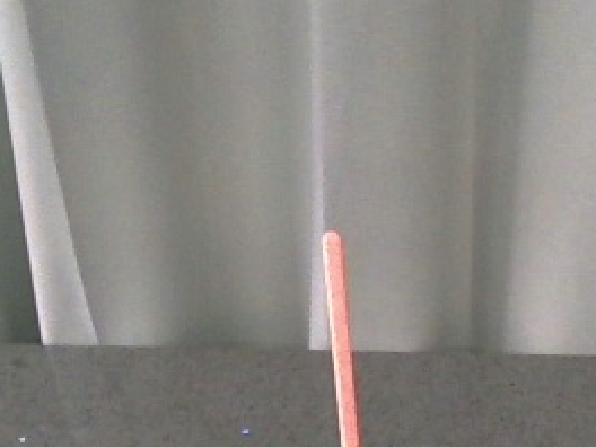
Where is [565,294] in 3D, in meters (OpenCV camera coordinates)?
(0.188, 0.050, 0.616)

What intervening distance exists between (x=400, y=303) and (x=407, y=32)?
194 mm

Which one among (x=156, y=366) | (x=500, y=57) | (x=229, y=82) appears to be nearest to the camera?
(x=500, y=57)

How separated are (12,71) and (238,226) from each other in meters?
0.183

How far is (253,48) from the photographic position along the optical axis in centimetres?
59.6

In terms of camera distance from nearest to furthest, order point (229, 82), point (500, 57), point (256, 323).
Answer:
point (500, 57), point (229, 82), point (256, 323)

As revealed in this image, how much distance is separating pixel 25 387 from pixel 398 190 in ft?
0.961

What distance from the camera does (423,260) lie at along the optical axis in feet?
2.044

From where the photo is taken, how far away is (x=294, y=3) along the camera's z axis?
57.4 cm

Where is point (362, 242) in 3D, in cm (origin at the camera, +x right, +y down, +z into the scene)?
(4.4, 1.4, 61.4)

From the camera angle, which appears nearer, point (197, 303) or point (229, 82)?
point (229, 82)

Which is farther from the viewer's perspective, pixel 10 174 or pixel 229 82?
pixel 10 174

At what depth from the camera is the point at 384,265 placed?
624 mm

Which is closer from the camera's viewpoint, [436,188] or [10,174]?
[436,188]

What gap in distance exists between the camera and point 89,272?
2.132 ft

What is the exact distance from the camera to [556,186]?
584mm

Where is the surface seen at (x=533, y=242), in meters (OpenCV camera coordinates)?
(0.163, 0.013, 0.609)

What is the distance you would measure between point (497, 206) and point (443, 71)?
0.353 ft

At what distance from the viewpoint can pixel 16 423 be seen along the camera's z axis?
0.599 meters

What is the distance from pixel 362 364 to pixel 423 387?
51 mm

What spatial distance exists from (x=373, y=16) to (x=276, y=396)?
0.254 metres

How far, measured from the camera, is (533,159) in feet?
1.916

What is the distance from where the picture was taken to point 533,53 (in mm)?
555
